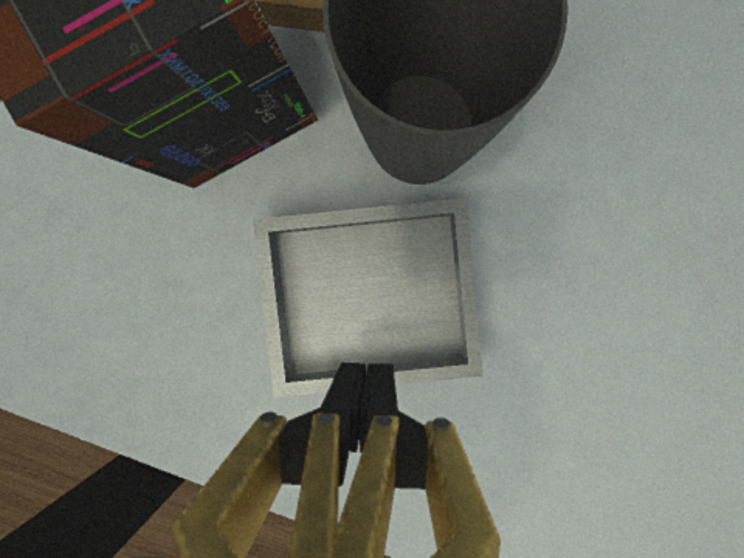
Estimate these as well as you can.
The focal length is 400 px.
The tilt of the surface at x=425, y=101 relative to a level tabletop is 0°.
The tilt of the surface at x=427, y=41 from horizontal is 86°.
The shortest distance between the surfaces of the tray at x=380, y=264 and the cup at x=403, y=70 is 0.011 meters.
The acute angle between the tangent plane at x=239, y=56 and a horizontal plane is 90°.
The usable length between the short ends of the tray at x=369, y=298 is 0.099 meters.
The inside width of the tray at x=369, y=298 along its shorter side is 0.081 meters.
